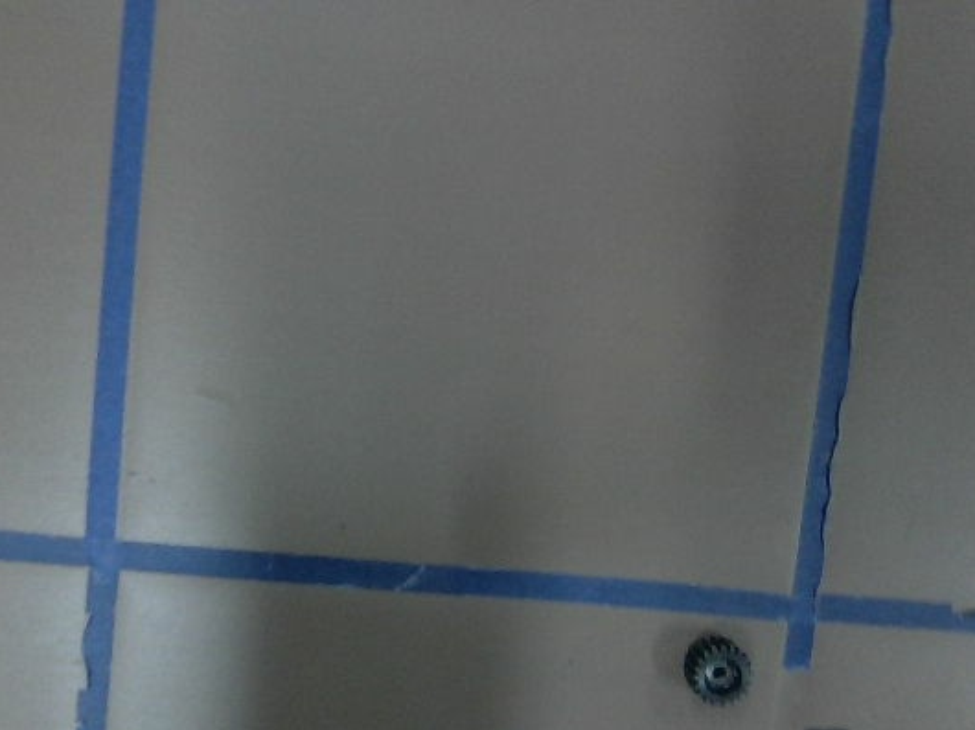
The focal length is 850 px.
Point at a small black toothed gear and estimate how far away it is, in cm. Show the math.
Position in the image: (716, 670)
Edges: (692, 644), (742, 695)
Span in pixels = sqrt((742 - 692)^2 + (695 - 644)^2) = 71 px
Real span ≈ 2.6 cm
Depth = focal length * real span / span in pixels = 850 * 2.6 / 71 = 31.1 cm
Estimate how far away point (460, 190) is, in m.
0.285
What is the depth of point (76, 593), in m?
0.288
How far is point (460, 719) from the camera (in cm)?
29.9
